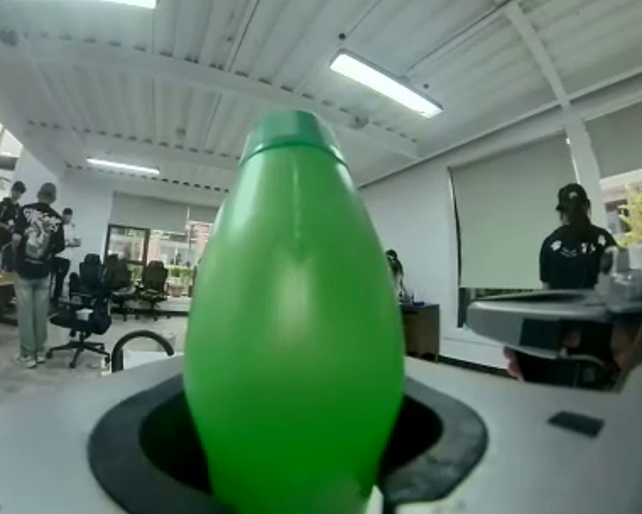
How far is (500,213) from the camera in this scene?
9.473ft

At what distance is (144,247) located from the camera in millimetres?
4175

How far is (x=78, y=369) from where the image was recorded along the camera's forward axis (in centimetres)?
174.2

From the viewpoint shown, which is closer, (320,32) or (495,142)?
(320,32)

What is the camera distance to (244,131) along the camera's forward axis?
3028mm

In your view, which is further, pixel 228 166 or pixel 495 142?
pixel 228 166

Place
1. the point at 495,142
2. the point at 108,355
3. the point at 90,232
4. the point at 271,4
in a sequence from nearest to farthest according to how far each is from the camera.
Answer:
the point at 271,4 < the point at 108,355 < the point at 495,142 < the point at 90,232

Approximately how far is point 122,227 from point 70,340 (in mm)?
2645

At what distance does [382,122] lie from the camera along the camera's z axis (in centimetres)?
288.1

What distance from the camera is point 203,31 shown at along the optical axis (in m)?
1.433

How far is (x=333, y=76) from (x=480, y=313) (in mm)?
2588

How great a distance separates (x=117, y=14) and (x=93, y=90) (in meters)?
1.237

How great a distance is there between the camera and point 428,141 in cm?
327.3

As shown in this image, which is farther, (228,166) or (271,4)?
(228,166)

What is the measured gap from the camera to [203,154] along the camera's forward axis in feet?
11.729

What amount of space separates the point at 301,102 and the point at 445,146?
1.996 metres

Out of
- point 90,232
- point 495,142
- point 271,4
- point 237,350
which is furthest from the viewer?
point 90,232

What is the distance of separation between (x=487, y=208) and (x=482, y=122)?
3.531 feet

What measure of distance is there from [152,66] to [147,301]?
423.2 cm

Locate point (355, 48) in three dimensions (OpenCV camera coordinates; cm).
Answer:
(34.0, -172.3, 173.0)

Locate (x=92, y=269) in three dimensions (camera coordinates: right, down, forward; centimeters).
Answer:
(-420.0, 37.5, 369.8)

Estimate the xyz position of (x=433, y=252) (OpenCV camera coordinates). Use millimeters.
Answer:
(1623, -36, 3624)

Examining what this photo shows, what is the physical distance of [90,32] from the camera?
1114mm
